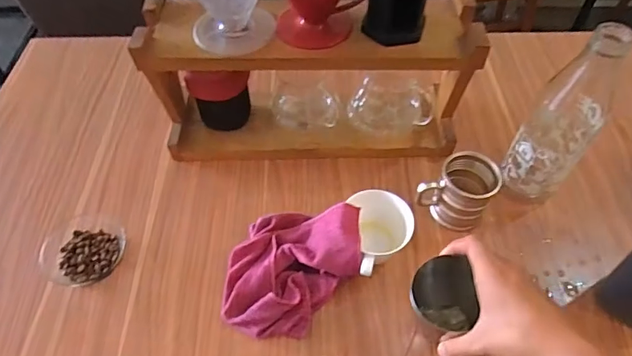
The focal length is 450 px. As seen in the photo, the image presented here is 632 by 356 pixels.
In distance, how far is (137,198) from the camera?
2.174ft

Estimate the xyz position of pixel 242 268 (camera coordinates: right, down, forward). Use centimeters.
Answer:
(-9.4, 11.5, 57.4)

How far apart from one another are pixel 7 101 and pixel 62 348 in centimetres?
47.4

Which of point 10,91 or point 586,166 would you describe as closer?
point 586,166

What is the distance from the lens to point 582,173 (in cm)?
67.4

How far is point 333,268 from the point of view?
1.794 feet

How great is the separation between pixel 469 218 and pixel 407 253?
9.8 centimetres

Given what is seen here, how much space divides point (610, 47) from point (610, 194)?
27.2cm

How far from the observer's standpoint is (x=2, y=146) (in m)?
0.72

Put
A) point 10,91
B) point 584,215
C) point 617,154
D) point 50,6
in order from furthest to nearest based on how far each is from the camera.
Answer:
point 50,6
point 10,91
point 617,154
point 584,215

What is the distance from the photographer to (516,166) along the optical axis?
24.15 inches

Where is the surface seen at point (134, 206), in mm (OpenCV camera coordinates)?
(-265, 41, 654)

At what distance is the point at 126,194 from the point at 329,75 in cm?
39.0

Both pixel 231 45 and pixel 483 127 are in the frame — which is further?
pixel 483 127

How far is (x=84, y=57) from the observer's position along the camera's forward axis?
849 millimetres

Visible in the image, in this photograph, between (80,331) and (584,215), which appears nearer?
(80,331)

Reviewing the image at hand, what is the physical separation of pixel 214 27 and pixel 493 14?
235.6 cm

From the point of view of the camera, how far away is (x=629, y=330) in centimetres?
54.2

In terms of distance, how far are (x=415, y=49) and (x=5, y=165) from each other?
64.3cm

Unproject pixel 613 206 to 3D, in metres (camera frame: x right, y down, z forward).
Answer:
(0.429, 0.040, 0.643)

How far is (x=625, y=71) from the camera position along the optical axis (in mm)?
805

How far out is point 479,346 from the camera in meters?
0.40

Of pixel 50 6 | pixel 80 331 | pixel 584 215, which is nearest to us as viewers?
pixel 80 331
